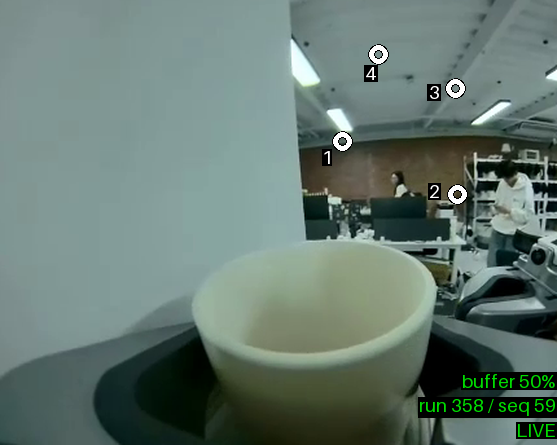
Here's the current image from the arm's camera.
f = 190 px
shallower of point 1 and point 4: point 4
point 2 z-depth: 2.85 m
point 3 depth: 1.48 m
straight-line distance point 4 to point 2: 3.09 m
